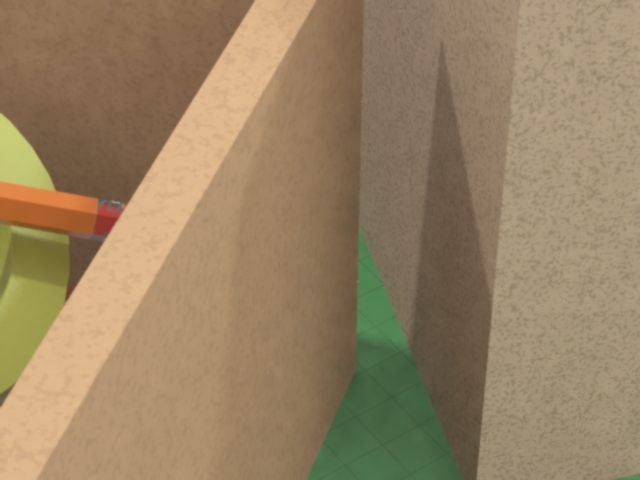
I wonder if point 41,454 is further away from the camera than point 543,50. (Y/N) -> N
For this image, determine the depth of point 337,304. Measure in inches. Answer in a sentence. -> The range from the camera to point 337,304 is 21.8 in.
How far into the scene is point 147,318, counting from the camera in inches? Answer in a sentence. -> Point 147,318 has a depth from the camera of 15.3 in.
Please estimate how far point 355,322 lies from point 337,304. Measure in inches. Answer in a sentence. -> distance from point 355,322 to point 337,304 is roughly 1.2 in
Point 11,20 is how far from the camera in inches? Answer in a sentence. -> The distance between the lens and point 11,20 is 20.9 in.
what depth is point 355,322 at
Measure in inches. Answer in a sentence. -> Looking through the camera, point 355,322 is about 23.0 in away.
